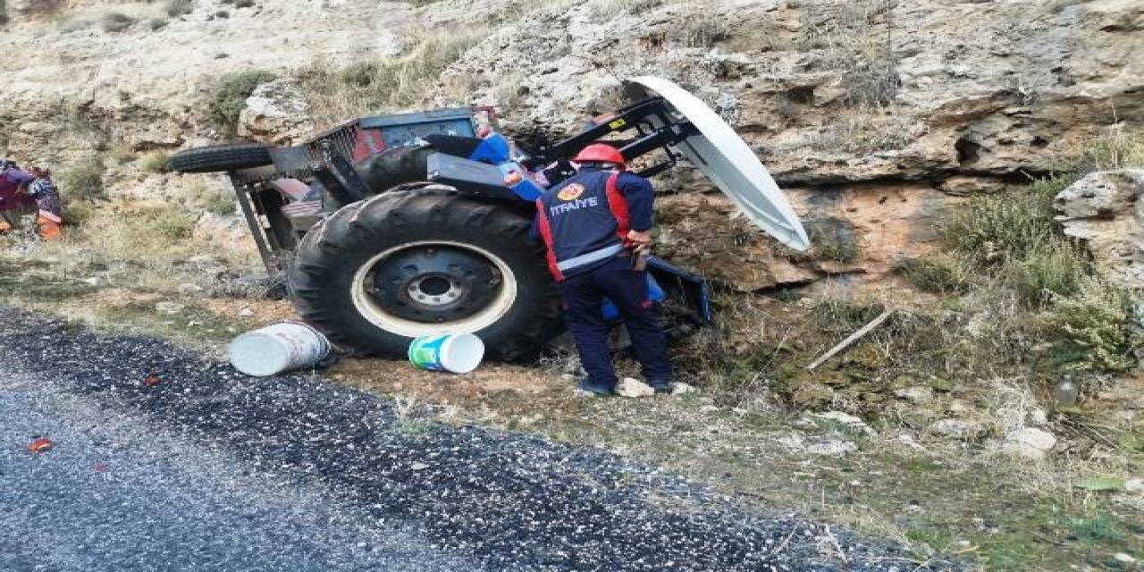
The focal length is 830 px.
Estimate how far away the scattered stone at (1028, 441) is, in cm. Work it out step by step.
Edge pixels: (1006, 435), (1052, 449)
Real size ≈ 21.7 cm
Size in the image = √((1052 − 1006)² + (449 − 435)²) = 48 px
Distance from the camera = focal length × real size ÷ size in the image = 830 × 21.7 ÷ 48 = 375.2 cm
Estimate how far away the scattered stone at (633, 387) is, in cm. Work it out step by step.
Edge pixels: (617, 385), (654, 390)
Real size ≈ 20.3 cm
Size in the image = √((654 − 617)² + (390 − 385)²) = 37 px
Distance from the camera = focal length × real size ÷ size in the image = 830 × 20.3 ÷ 37 = 455.4 cm
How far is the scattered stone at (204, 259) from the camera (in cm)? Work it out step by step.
Edge pixels: (187, 259), (220, 259)
Real size ≈ 34.8 cm
Size in the image = 220 − 187 = 33 px
Distance from the camera = focal length × real size ÷ size in the image = 830 × 34.8 ÷ 33 = 875.3 cm
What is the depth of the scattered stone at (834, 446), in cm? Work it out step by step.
Edge pixels: (808, 444), (855, 450)
Real size ≈ 21.3 cm
Size in the image = √((855 − 808)² + (450 − 444)²) = 47 px
Distance from the camera = focal length × real size ÷ size in the image = 830 × 21.3 ÷ 47 = 376.1 cm
